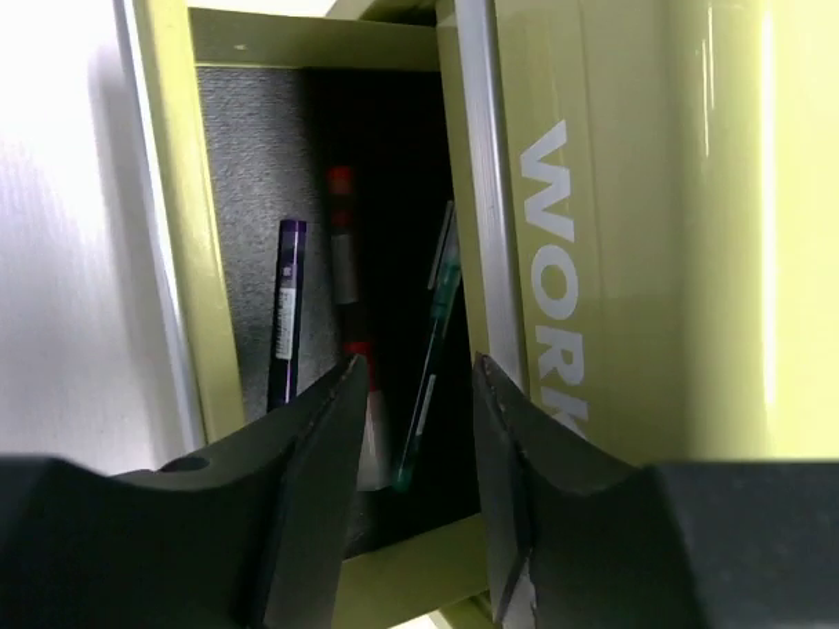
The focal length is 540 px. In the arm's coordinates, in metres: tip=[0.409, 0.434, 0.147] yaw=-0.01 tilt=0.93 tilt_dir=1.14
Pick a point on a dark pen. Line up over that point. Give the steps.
Dark pen: at (287, 311)
Spot straight below the gripper: (307, 325)
Gap right in the picture: about -0.011 m
Gap up in the picture: about 0.008 m
Picture right, in the arm's axes = (cos(yaw), sin(yaw)) = (cos(-0.01), sin(-0.01)) = (1.000, -0.010)
Picture up, in the arm's axes = (-sin(yaw), cos(yaw)) = (0.010, 1.000)
Move = gap right * picture right + gap up * picture up = -0.011 * (1.000, -0.010) + 0.008 * (0.010, 1.000) = (-0.011, 0.008) m
Target = tip + move = (0.409, 0.434) + (-0.011, 0.008) = (0.398, 0.442) m
Distance to move = sqrt((-0.011)^2 + 0.008^2) = 0.014 m
Lined up before moving (within 0.02 m)? 0.014 < 0.02, so yes
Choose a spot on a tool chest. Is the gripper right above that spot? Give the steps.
Tool chest: at (623, 215)
Spot straight below the gripper: (307, 325)
Gap right in the picture: about 0.016 m
Gap up in the picture: about 0.038 m
Picture right, in the arm's axes = (cos(yaw), sin(yaw)) = (cos(-0.01), sin(-0.01)) = (1.000, -0.010)
Picture up, in the arm's axes = (-sin(yaw), cos(yaw)) = (0.010, 1.000)
Move = gap right * picture right + gap up * picture up = 0.016 * (1.000, -0.010) + 0.038 * (0.010, 1.000) = (0.016, 0.038) m
Target = tip + move = (0.409, 0.434) + (0.016, 0.038) = (0.425, 0.472) m
Distance to move = sqrt(0.016^2 + 0.038^2) = 0.041 m
Lined up (within 0.02 m)? 0.041 >= 0.02, so no
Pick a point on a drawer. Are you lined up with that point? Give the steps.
Drawer: at (180, 243)
Spot straight below the gripper: (307, 325)
Gap right in the picture: about -0.057 m
Gap up in the picture: about 0.034 m
Picture right, in the arm's axes = (cos(yaw), sin(yaw)) = (cos(-0.01), sin(-0.01)) = (1.000, -0.010)
Picture up, in the arm's axes = (-sin(yaw), cos(yaw)) = (0.010, 1.000)
Move = gap right * picture right + gap up * picture up = -0.057 * (1.000, -0.010) + 0.034 * (0.010, 1.000) = (-0.057, 0.035) m
Target = tip + move = (0.409, 0.434) + (-0.057, 0.035) = (0.352, 0.469) m
Distance to move = sqrt((-0.057)^2 + 0.035^2) = 0.067 m
Lined up (within 0.02 m)? 0.067 >= 0.02, so no
